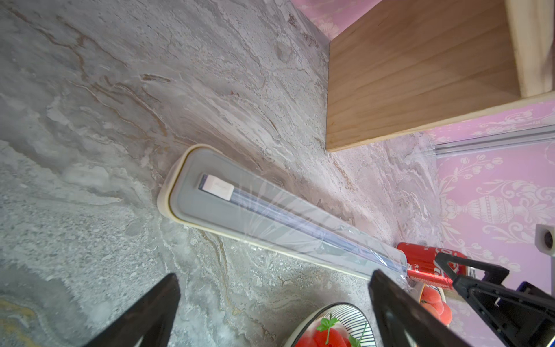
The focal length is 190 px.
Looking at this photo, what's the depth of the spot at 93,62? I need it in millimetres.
153 mm

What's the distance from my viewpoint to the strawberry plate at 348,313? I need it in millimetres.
256 mm

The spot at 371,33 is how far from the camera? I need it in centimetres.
29.1 cm

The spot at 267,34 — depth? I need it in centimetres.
27.0 cm

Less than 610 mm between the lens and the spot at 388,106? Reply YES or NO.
YES

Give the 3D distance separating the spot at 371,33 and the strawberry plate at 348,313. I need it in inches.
14.7 in

